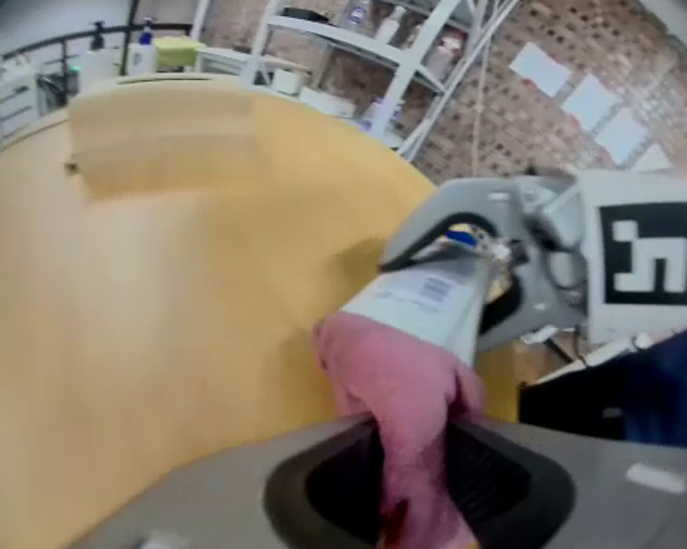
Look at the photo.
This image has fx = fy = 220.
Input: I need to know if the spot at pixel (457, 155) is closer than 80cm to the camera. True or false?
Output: False
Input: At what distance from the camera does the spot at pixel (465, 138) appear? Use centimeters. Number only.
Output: 114.0
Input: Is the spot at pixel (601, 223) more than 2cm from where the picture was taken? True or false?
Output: True
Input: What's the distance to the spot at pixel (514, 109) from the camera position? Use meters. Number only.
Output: 0.882
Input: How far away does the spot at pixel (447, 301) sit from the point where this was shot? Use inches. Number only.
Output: 4.8
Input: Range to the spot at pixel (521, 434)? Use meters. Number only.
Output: 0.046
